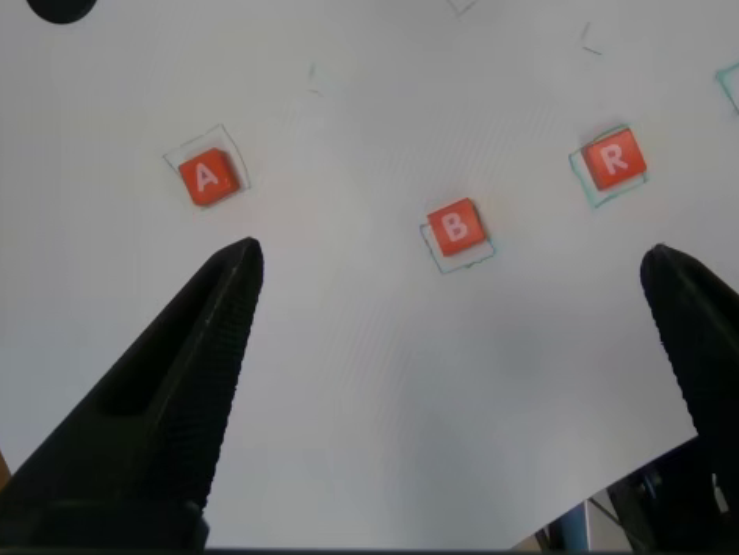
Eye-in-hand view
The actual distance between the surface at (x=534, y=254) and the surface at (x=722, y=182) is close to 5 inches.
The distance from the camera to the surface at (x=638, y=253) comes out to 13 inches.
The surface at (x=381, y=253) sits 14 inches from the camera.
